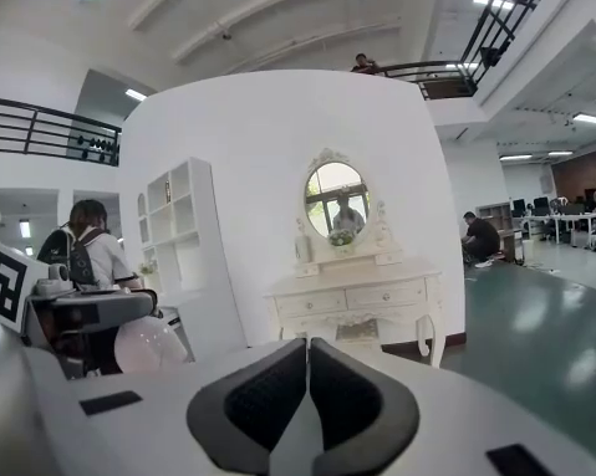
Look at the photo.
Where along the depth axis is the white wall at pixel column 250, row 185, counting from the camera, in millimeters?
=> 1492 mm
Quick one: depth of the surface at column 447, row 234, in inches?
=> 41.3 in
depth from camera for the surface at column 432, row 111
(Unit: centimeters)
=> 218.3 cm
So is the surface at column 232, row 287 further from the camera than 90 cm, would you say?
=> Yes
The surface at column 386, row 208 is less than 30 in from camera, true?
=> No
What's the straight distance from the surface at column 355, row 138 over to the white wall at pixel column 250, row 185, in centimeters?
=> 87.1 cm
